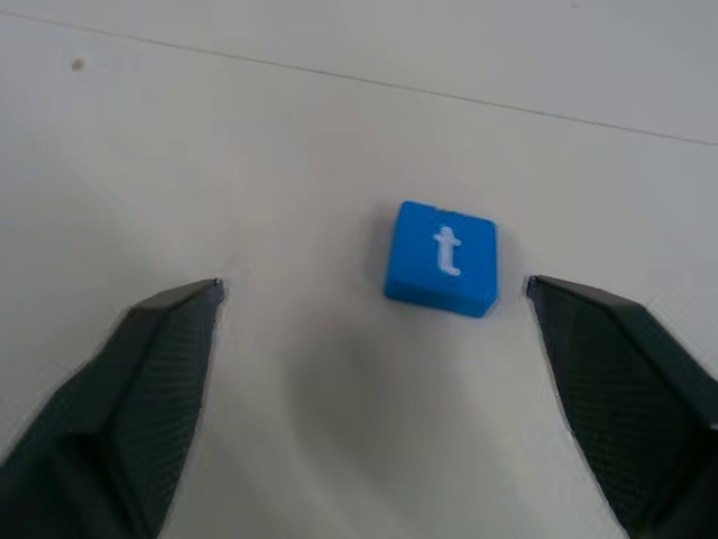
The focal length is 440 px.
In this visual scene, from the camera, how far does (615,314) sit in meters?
0.073

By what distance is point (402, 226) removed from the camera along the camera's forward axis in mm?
135

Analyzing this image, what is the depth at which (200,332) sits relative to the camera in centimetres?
8.7

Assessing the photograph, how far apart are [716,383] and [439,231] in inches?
3.29

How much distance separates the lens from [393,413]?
112mm

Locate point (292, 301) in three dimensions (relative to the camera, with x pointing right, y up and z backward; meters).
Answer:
(-0.017, -0.009, -0.128)

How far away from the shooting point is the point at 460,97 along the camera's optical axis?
0.194 meters

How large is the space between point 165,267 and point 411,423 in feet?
0.269

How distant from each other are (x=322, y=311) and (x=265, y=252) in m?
0.028

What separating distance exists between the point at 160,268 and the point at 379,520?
0.293ft

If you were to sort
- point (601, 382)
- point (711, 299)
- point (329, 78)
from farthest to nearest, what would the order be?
point (329, 78), point (711, 299), point (601, 382)

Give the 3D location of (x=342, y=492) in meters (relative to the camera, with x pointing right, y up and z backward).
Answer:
(-0.002, -0.051, -0.101)

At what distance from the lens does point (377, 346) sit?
12.3 centimetres

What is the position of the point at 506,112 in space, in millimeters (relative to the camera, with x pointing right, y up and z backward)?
(66, 68, -190)

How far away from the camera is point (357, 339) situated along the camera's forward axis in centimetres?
12.4

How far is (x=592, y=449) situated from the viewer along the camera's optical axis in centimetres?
7.6

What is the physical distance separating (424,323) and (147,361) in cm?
8.2

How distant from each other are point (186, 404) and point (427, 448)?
0.196 ft

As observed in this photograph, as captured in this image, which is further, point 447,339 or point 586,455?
point 447,339

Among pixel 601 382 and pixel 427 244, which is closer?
pixel 601 382

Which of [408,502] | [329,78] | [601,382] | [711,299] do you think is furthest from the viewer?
[329,78]

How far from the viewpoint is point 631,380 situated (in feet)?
0.220

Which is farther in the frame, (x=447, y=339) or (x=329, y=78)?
(x=329, y=78)
